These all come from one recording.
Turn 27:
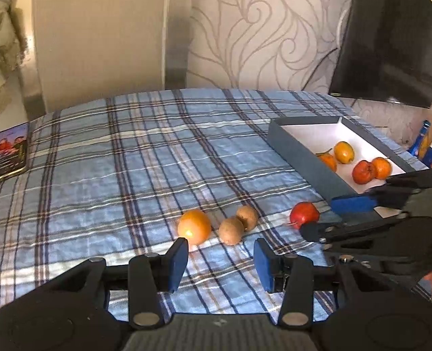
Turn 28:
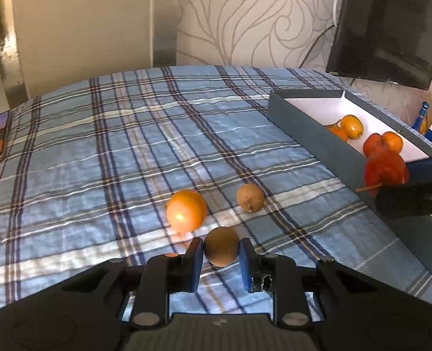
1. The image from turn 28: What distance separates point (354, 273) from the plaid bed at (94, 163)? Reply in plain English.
My estimate is 24.9 centimetres.
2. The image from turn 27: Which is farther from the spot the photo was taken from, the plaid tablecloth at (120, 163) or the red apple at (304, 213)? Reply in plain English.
The plaid tablecloth sits farther back.
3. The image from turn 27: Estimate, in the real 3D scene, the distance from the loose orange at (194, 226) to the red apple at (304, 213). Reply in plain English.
Close to 11.1 centimetres.
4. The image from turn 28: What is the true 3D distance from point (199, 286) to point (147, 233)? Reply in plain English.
Straight line: 6.0 centimetres.
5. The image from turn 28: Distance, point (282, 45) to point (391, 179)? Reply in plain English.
That's roughly 64.6 centimetres.
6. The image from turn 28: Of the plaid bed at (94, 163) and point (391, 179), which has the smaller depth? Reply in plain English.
The nearer one is point (391, 179).
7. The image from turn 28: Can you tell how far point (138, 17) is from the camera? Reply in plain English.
Roughly 41.5 centimetres.
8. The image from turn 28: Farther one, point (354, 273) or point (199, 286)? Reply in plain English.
The farther one is point (199, 286).
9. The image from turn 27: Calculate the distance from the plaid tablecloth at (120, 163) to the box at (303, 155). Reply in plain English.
Around 23.9 centimetres, point to point.
